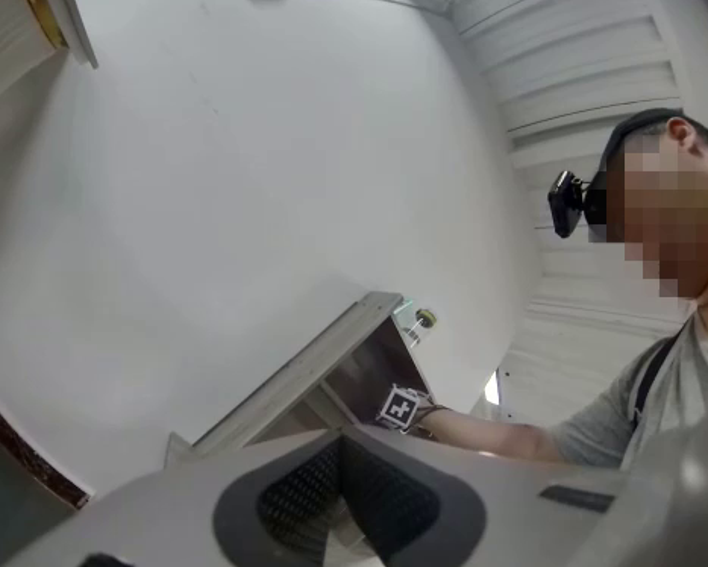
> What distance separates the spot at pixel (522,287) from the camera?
1416 mm
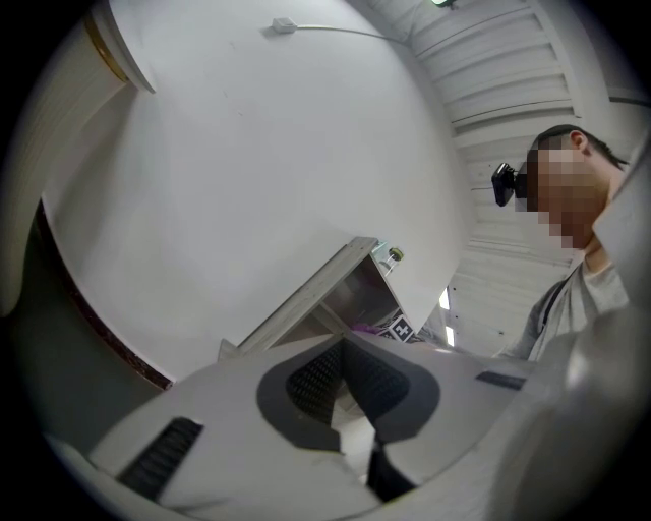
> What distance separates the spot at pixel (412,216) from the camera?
757 mm
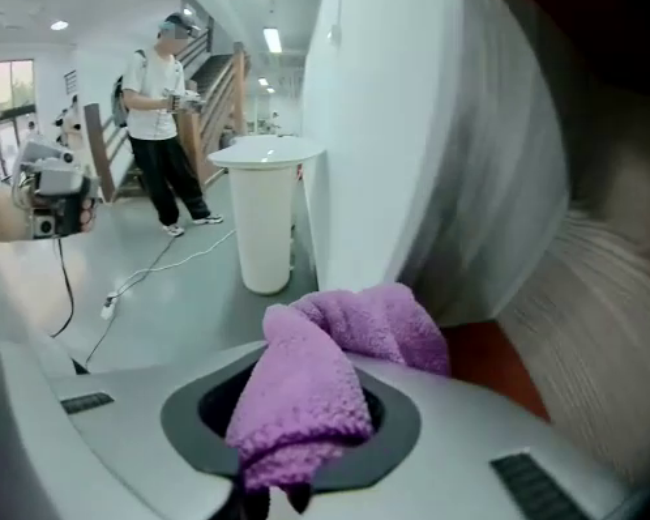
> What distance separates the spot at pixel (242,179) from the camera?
660 mm
